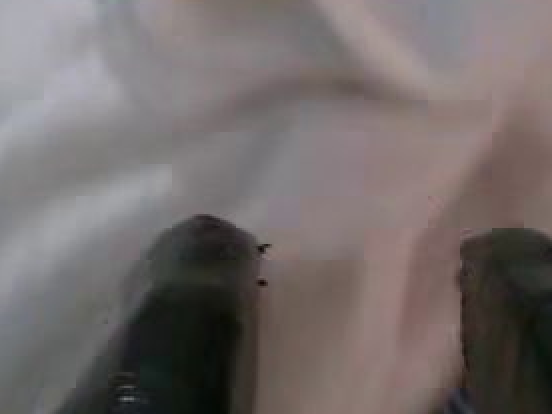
Distance from camera: which is greater, the surface at (551, 355) or the surface at (31, 169)?
a: the surface at (551, 355)
b: the surface at (31, 169)
b
Which lies at a shorter distance from the camera: the surface at (253, 125) or the surface at (185, 383)?
a: the surface at (185, 383)
b: the surface at (253, 125)
a
Relative to the camera, is the surface at (133, 333) nearer than the surface at (61, 179)?
a: No
b: Yes
b
Camera-to-surface at (225, 177) range?
a: 17.0 centimeters
b: 11.7 centimeters
b
